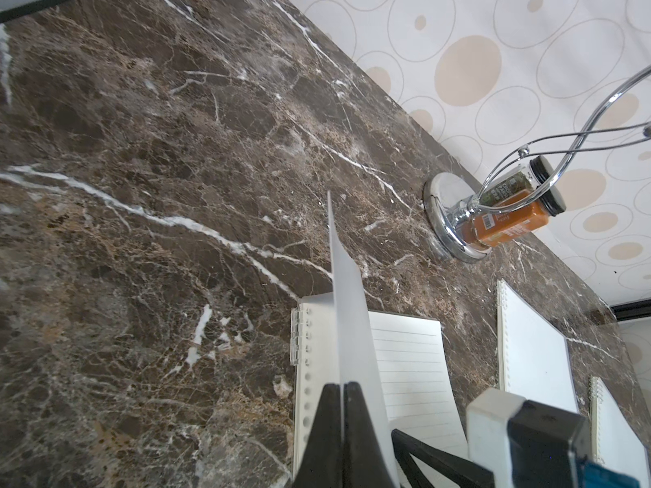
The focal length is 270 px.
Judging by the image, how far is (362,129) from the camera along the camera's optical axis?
39.8 cm

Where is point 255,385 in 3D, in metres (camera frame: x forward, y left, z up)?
(0.201, 0.050, -0.096)

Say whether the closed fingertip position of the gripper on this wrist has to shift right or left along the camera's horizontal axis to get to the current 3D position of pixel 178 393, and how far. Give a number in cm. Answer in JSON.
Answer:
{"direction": "left", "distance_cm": 9.7}

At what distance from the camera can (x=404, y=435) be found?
21.9 cm

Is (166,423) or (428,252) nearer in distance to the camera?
(166,423)

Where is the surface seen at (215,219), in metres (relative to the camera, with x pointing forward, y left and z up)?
(0.233, 0.091, 0.019)

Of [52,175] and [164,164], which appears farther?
[164,164]

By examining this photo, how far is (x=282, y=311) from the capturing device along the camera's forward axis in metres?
0.231

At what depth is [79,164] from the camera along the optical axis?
20.0 centimetres

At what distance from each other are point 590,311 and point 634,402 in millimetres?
177

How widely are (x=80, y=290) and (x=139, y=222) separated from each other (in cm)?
5.4

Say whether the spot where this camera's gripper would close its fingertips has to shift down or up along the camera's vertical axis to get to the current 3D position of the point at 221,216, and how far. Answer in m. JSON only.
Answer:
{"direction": "up", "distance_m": 0.072}

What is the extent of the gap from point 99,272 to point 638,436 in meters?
0.853

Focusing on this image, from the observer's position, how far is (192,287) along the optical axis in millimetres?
205

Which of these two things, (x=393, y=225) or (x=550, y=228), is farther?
(x=550, y=228)

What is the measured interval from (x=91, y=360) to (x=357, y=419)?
0.169 metres

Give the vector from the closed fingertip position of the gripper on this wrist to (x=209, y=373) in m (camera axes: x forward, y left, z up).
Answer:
(0.095, 0.083, -0.032)

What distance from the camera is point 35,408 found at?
0.484ft

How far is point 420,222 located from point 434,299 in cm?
10.5

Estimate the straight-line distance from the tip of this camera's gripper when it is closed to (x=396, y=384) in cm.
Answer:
19.2

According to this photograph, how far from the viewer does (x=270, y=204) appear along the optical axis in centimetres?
26.7

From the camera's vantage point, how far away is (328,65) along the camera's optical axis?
41.8cm

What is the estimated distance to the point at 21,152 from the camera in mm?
187

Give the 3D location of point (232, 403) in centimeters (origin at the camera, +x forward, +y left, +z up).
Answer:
(19.0, 6.3, -10.2)

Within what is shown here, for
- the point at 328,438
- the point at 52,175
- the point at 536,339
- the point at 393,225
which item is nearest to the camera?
the point at 328,438

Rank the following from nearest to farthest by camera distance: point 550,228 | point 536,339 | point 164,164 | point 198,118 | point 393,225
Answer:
point 164,164, point 198,118, point 393,225, point 536,339, point 550,228

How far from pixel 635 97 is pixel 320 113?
50.8 centimetres
